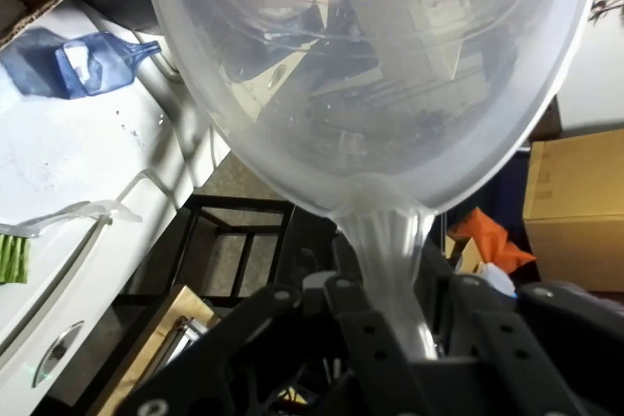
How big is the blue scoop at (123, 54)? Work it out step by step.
Actual size ≈ 12.9 cm
Opposite edges: (61, 75), (158, 43)
Size in the image = √((158 - 61)² + (75 - 43)²) = 102 px
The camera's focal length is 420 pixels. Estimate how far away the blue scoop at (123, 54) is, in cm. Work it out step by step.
Depth = focal length · actual size / size in the image = 420 · 12.9 / 102 = 53.1 cm
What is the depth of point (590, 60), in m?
1.967
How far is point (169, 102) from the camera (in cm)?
65.0
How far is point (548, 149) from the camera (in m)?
1.858
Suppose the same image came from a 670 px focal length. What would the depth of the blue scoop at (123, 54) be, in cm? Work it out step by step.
Depth = focal length · actual size / size in the image = 670 · 12.9 / 102 = 84.7 cm
